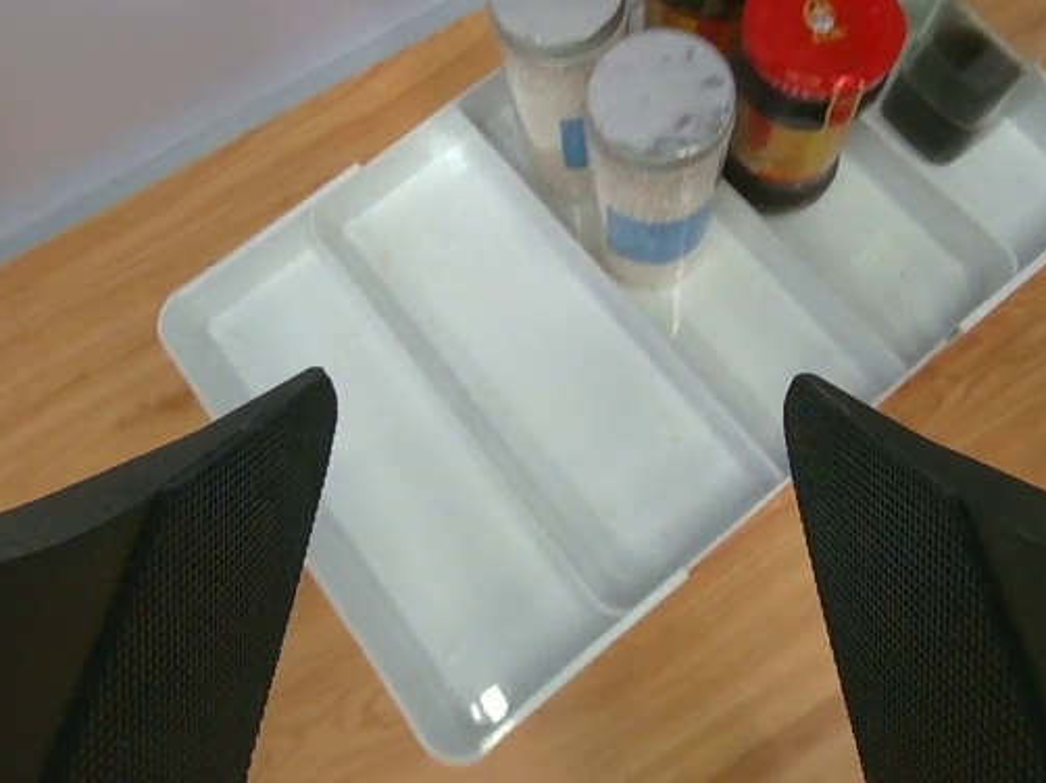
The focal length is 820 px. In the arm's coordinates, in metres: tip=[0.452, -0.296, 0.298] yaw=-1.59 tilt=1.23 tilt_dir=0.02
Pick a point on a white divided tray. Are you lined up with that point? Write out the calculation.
White divided tray: pixel (557, 434)
Going straight down, the gripper lands at: (612, 530)
Gap right in the picture ≈ -0.028 m
Gap up in the picture ≈ 0.048 m
Picture right, in the arm's axes = (cos(yaw), sin(yaw)) = (cos(-1.59), sin(-1.59)) = (-0.019, -1.000)
Picture up, in the arm's axes = (-sin(yaw), cos(yaw)) = (1.000, -0.019)
Move = gap right × picture right + gap up × picture up = -0.028 × (-0.019, -1.000) + 0.048 × (1.000, -0.019) = (0.049, 0.027) m
Target = tip + move = (0.452, -0.296) + (0.049, 0.027) = (0.501, -0.269) m
Distance to move = √(0.049² + 0.027²) = 0.056 m
Lined up (within 0.02 m)? 0.056 ≥ 0.02, so no
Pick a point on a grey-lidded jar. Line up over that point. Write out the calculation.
Grey-lidded jar: pixel (663, 86)
Going straight down, the gripper lands at: (612, 530)
Gap right in the picture ≈ 0.027 m
Gap up in the picture ≈ 0.151 m
Picture right, in the arm's axes = (cos(yaw), sin(yaw)) = (cos(-1.59), sin(-1.59)) = (-0.019, -1.000)
Picture up, in the arm's axes = (-sin(yaw), cos(yaw)) = (1.000, -0.019)
Move = gap right × picture right + gap up × picture up = 0.027 × (-0.019, -1.000) + 0.151 × (1.000, -0.019) = (0.150, -0.030) m
Target = tip + move = (0.452, -0.296) + (0.150, -0.030) = (0.602, -0.326) m
Distance to move = √(0.150² + (-0.030)²) = 0.153 m
Already lined up (within 0.02 m)? 0.153 ≥ 0.02, so no
